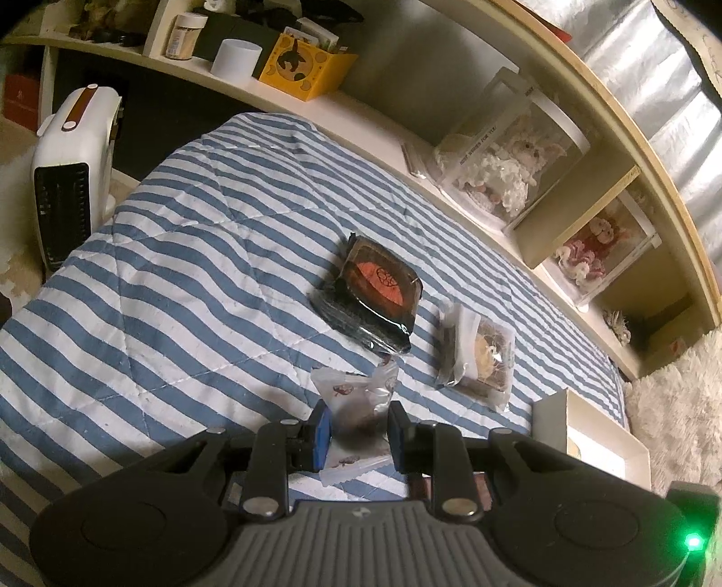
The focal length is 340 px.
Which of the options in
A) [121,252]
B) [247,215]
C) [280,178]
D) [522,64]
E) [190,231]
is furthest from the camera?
[522,64]

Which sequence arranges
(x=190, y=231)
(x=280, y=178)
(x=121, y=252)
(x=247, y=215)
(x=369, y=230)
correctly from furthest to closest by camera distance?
(x=369, y=230) → (x=280, y=178) → (x=247, y=215) → (x=190, y=231) → (x=121, y=252)

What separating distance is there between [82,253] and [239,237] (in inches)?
4.76

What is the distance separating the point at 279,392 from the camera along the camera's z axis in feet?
0.658

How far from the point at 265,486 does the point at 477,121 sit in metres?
0.514

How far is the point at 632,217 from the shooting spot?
42.1cm

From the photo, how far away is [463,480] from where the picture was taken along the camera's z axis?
0.070 metres

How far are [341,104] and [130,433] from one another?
57.6cm

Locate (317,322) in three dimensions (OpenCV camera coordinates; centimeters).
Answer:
(-3.0, -0.5, 23.9)

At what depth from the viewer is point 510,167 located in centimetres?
42.2

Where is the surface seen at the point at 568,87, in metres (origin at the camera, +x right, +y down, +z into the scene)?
(0.273, -0.317, 0.291)

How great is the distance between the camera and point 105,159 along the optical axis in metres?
0.307

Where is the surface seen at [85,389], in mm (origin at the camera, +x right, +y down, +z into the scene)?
(-142, 31, 129)

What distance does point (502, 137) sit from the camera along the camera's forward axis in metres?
0.395

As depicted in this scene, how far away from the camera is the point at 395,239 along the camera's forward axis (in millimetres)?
335

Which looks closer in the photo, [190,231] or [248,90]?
[190,231]

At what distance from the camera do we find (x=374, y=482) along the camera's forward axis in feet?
0.686

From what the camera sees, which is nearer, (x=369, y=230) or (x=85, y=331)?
(x=85, y=331)

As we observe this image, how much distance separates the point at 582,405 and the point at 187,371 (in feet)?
1.355

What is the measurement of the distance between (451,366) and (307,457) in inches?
7.91

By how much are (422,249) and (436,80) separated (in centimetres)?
46.5

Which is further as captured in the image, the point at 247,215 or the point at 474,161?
the point at 474,161

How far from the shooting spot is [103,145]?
0.901 ft
